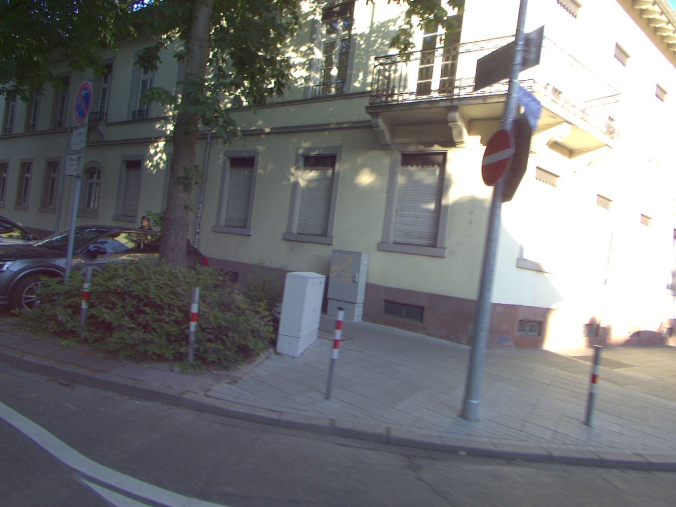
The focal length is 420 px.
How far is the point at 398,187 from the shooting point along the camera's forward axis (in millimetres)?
9071

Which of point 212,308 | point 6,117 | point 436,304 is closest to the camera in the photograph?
point 212,308

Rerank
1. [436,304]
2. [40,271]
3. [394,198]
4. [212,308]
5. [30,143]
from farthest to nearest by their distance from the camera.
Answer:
[30,143], [394,198], [436,304], [40,271], [212,308]

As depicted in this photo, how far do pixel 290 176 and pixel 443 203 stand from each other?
4.17 metres

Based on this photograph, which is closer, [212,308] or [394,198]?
[212,308]

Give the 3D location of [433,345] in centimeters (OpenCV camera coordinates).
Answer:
(177, 163, 756)

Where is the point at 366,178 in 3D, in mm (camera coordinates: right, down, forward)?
(645, -1626, 9398)

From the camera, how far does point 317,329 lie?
6757 mm

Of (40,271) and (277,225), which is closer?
(40,271)

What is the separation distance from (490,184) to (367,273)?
5.03 m

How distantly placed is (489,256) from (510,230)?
2.52 ft

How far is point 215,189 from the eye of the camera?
12.3 metres

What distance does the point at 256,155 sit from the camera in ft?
37.5

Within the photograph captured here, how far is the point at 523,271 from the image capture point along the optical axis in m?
8.33

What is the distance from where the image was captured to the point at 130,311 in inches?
201

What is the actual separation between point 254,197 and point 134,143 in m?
6.17

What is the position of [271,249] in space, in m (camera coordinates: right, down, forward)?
(-1.69, -0.09, 10.85)

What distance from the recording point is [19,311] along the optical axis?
252 inches

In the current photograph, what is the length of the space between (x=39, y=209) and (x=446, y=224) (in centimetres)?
1816

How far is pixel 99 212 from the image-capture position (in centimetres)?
1580

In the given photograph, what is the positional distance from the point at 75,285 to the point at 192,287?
1.54 m

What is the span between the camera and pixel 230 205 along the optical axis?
12030 millimetres
